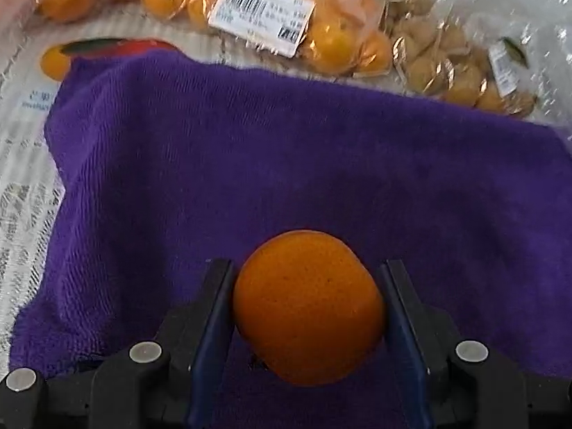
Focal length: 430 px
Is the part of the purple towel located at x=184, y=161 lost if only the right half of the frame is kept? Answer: yes
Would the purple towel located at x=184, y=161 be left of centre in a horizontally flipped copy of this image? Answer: no
